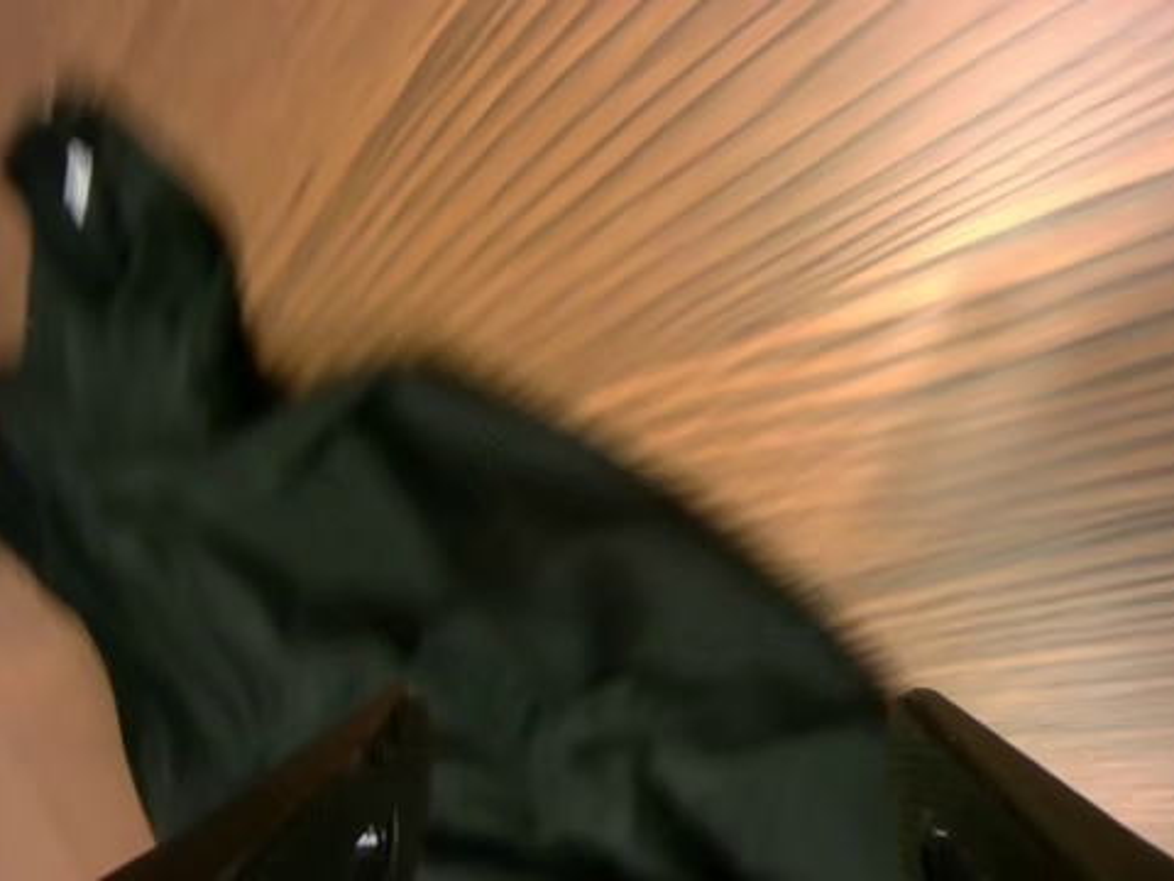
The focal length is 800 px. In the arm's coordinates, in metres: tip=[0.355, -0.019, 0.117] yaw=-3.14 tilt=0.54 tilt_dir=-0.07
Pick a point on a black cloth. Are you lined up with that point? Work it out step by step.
Black cloth: pixel (328, 546)
Spot straight below the gripper: (923, 411)
Gap right in the image ≈ -0.250 m
Gap up in the image ≈ -0.114 m
Image right, in the arm's axes = (cos(yaw), sin(yaw)) = (cos(-3.14), sin(-3.14)) = (-1.000, -0.002)
Image up, in the arm's axes = (-sin(yaw), cos(yaw)) = (0.002, -1.000)
Move = gap right · image right + gap up · image up = -0.250 · (-1.000, -0.002) + (-0.114) · (0.002, -1.000) = (0.250, 0.115) m
Goal = tip + move = (0.355, -0.019) + (0.250, 0.115) = (0.605, 0.096) m
Length of the move = √(0.250² + 0.115²) = 0.275 m
Lined up (within 0.02 m)? 0.275 ≥ 0.02, so no
